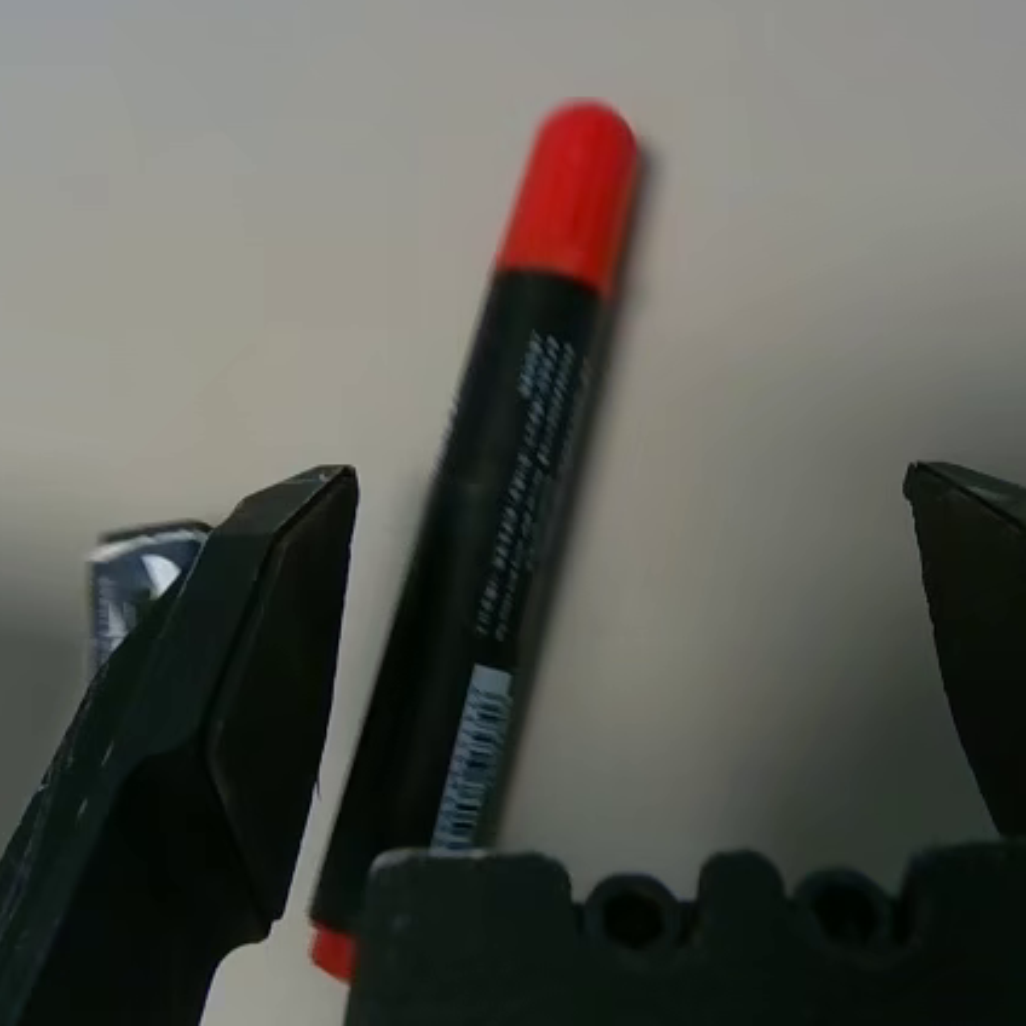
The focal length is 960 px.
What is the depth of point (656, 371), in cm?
14.4
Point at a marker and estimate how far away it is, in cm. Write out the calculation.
Pixel: (490, 519)
Opposite edges: (421, 527), (540, 561)
Apparent span = sqrt((540 - 421)^2 + (561 - 527)^2) = 124 px
Physical span: about 1.7 cm
Distance = focal length * physical span / apparent span = 960 * 1.7 / 124 = 13.2 cm
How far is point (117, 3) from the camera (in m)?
0.184
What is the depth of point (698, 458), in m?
0.139
